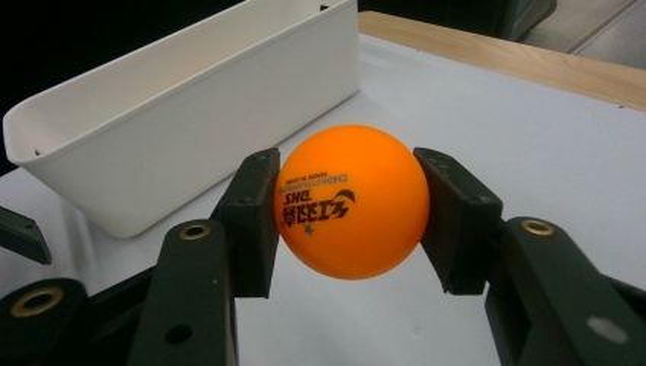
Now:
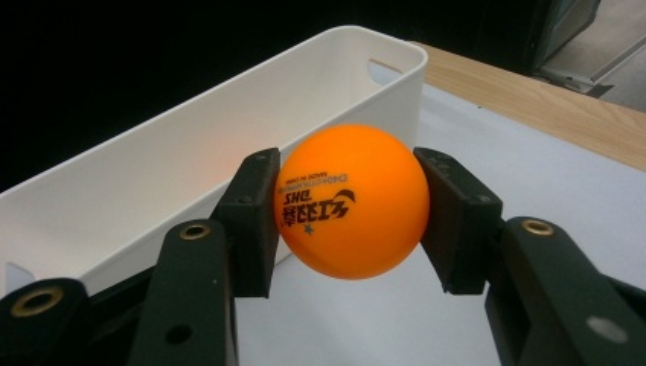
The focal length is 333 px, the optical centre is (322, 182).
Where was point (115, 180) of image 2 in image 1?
[115, 99]
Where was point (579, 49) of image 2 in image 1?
[543, 36]
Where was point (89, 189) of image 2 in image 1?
[94, 104]
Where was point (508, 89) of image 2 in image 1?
[446, 40]
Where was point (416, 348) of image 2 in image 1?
hidden
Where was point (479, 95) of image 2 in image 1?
[422, 46]
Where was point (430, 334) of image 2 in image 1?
hidden
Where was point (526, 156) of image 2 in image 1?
[450, 80]
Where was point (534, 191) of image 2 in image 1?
[452, 101]
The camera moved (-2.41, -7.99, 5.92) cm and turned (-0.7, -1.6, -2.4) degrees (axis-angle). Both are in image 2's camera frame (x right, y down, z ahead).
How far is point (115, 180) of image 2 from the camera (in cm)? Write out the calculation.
In image 1: (115, 99)
Lens distortion: small
Without the rotation = (115, 99) rotated by (0.7, 1.6, 2.4) degrees = (131, 88)
Shift in y = 88 − 180 = -92 px
Pixels from centre = 88 − 182 = -94 px
Depth = (focal length × move down − pixels from centre × move ahead) ÷ shift = (333 × (-7.99) − (-94) × 5.92) ÷ (-92) = (-2660.67 − (-556.48)) ÷ (-92) = -2104.19 ÷ (-92) = 22.9 cm
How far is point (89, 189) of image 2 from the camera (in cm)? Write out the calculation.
In image 1: (94, 104)
Lens distortion: small
Without the rotation = (94, 104) rotated by (0.7, 1.6, 2.4) degrees = (110, 92)
Shift in y = 92 − 189 = -97 px
Pixels from centre = 92 − 182 = -90 px
Depth = (focal length × move down − pixels from centre × move ahead) ÷ shift = (333 × (-7.99) − (-90) × 5.92) ÷ (-97) = (-2660.67 − (-532.8)) ÷ (-97) = -2127.87 ÷ (-97) = 21.9 cm
